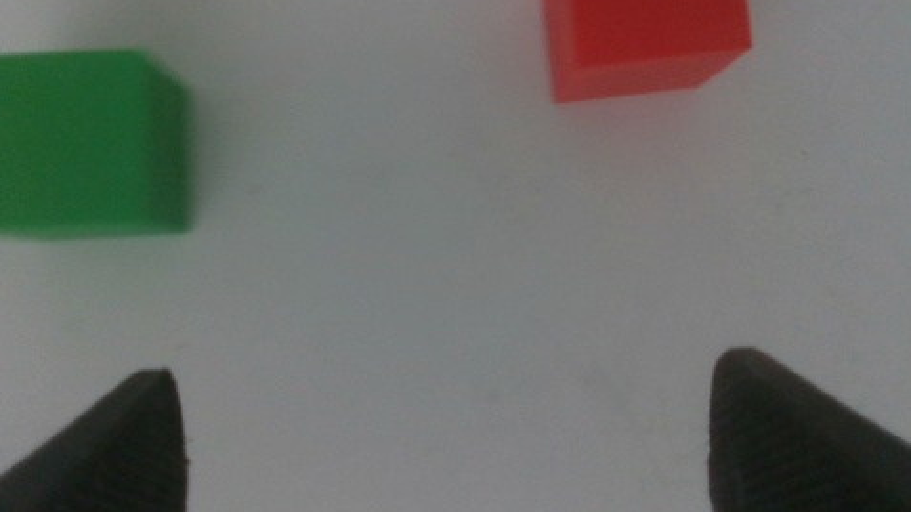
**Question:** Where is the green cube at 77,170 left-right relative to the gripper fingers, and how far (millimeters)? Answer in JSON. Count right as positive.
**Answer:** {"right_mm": -102}

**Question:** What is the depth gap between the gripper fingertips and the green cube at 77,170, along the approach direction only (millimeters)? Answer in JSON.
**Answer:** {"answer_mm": 129}

